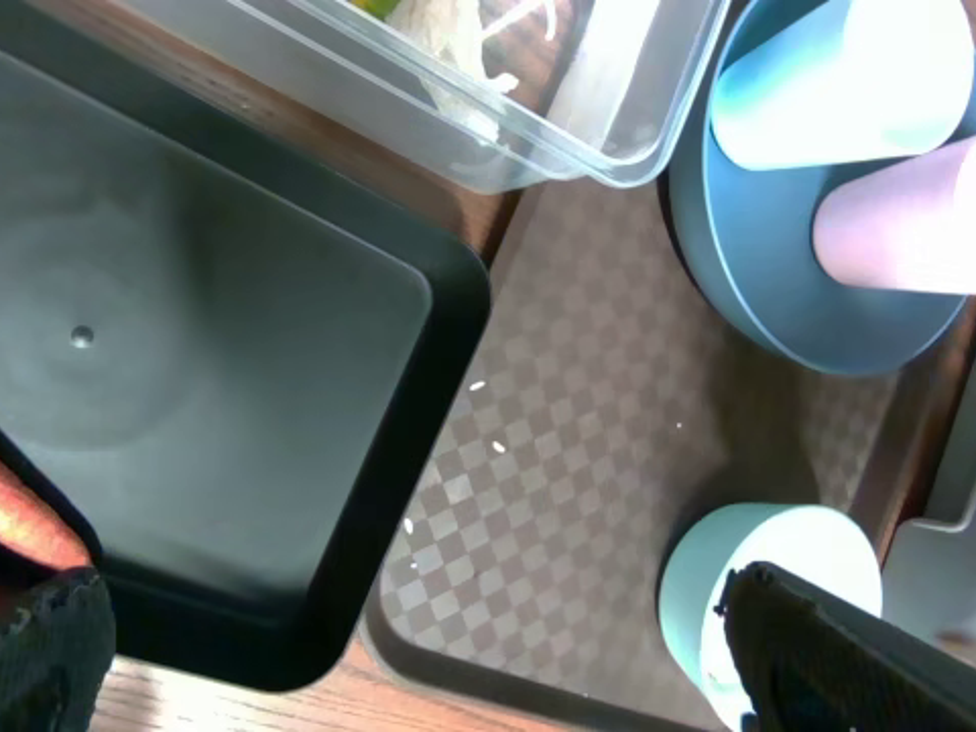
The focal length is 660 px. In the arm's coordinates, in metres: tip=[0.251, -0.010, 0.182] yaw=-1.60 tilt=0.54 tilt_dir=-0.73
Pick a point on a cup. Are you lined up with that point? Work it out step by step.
Cup: at (848, 90)
Spot straight below the gripper: (244, 423)
Error right in the image ≈ 0.227 m
Error up in the image ≈ 0.138 m
Image right, in the arm's axes = (cos(yaw), sin(yaw)) = (cos(-1.60), sin(-1.60)) = (-0.029, -1.000)
Image up, in the arm's axes = (-sin(yaw), cos(yaw)) = (1.000, -0.029)
Move = error right × image right + error up × image up = 0.227 × (-0.029, -1.000) + 0.138 × (1.000, -0.029) = (0.131, -0.231) m
Target = tip + move = (0.251, -0.010) + (0.131, -0.231) = (0.382, -0.241) m
Length of the move = √(0.131² + (-0.231)²) = 0.266 m
Lined up (within 0.02 m)? 0.266 ≥ 0.02, so no
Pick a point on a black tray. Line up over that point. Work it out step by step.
Black tray: at (186, 322)
Spot straight below the gripper: (244, 423)
Error right in the image ≈ -0.023 m
Error up in the image ≈ 0.041 m
Image right, in the arm's axes = (cos(yaw), sin(yaw)) = (cos(-1.60), sin(-1.60)) = (-0.029, -1.000)
Image up, in the arm's axes = (-sin(yaw), cos(yaw)) = (1.000, -0.029)
Move = error right × image right + error up × image up = -0.023 × (-0.029, -1.000) + 0.041 × (1.000, -0.029) = (0.042, 0.022) m
Target = tip + move = (0.251, -0.010) + (0.042, 0.022) = (0.293, 0.012) m
Length of the move = √(0.042² + 0.022²) = 0.047 m
Already lined up (within 0.02 m)? 0.047 ≥ 0.02, so no
